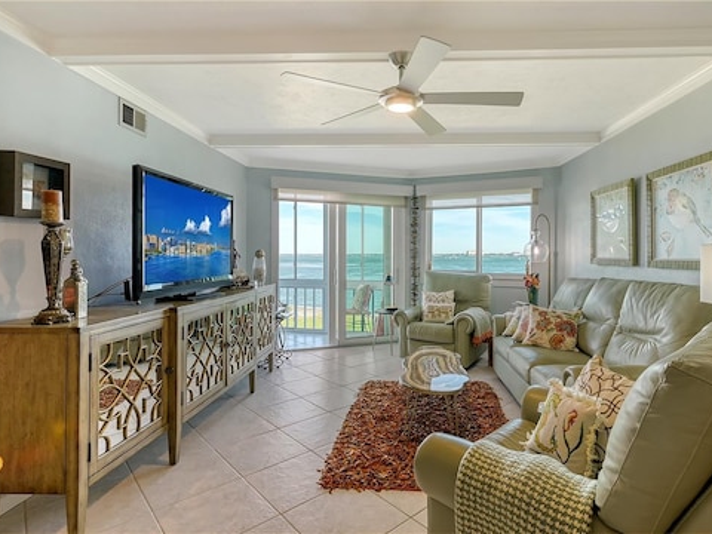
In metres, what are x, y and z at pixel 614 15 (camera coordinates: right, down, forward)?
(1.25, -1.22, 1.92)

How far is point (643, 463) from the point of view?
912mm

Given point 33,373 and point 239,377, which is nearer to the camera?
point 33,373

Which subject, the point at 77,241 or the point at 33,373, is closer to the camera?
the point at 33,373

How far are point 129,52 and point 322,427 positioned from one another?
2.61 m

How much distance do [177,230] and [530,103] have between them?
2783 mm

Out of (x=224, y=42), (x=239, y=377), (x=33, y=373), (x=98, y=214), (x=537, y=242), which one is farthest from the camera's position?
(x=537, y=242)

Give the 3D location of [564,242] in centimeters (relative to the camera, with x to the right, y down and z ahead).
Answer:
(246, -29, 472)

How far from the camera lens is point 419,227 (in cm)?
573

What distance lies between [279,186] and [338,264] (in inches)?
48.6

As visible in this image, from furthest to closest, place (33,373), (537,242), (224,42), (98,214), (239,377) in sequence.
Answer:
(537,242), (239,377), (98,214), (224,42), (33,373)

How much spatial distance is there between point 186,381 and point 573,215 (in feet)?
13.6

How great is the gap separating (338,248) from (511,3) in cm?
387

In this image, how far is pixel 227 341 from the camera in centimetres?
322

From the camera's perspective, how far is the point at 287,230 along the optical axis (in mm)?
5383

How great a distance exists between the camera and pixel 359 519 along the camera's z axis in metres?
1.98

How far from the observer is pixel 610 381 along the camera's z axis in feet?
5.15

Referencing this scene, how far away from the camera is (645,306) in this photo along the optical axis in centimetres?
280

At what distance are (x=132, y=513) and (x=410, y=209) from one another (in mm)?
4528

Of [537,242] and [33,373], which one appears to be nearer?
[33,373]

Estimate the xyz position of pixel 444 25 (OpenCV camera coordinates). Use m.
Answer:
(0.46, -1.23, 2.10)

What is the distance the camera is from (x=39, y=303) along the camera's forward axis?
233 cm

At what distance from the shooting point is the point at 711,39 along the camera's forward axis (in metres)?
2.02
